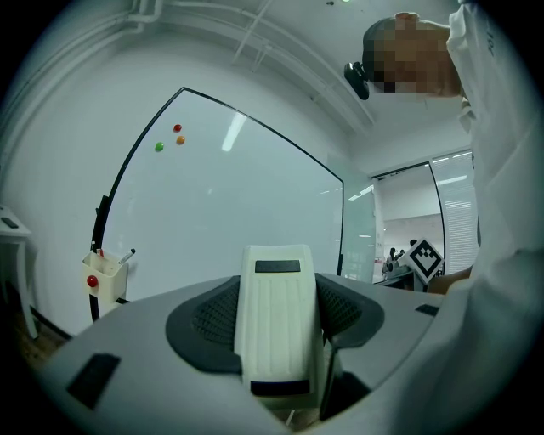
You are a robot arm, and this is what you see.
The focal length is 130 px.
Find the depth of the eraser at 276,327. (in inches) Answer: 2.5 in
Find the depth of the point at 296,279. (in inches) Answer: 3.0 in
Find the depth of the point at 345,172. (in inches) Answer: 61.3 in
Find the depth of the point at 298,325. (in inches) Answer: 2.5 in
Find the depth of the point at 359,252. (in inches) Answer: 44.8 in
Find the depth of the point at 164,223. (in inches) Answer: 13.1 in
